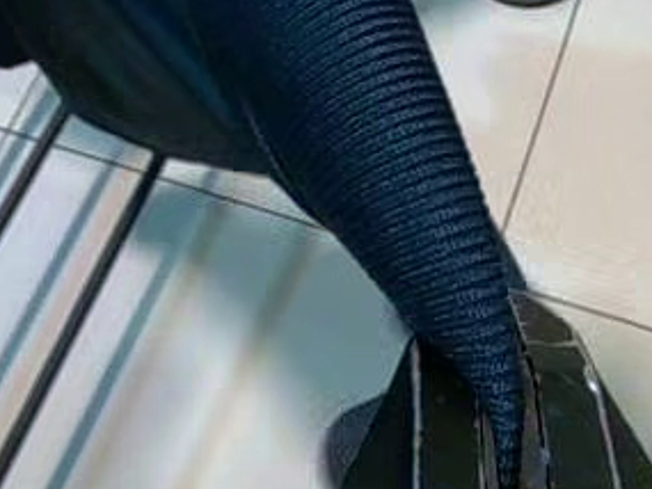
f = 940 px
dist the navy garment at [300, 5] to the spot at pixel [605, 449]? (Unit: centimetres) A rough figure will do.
Approximately 5 centimetres.
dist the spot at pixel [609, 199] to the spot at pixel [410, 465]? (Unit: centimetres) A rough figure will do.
Approximately 86 centimetres.
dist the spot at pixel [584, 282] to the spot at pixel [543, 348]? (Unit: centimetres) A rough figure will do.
Approximately 82 centimetres.
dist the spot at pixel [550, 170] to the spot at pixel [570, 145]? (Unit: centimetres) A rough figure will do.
Approximately 3 centimetres.
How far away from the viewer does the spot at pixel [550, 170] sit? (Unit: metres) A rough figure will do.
Approximately 0.91 metres.
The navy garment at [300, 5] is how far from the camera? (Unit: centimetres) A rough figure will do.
Approximately 9 centimetres.
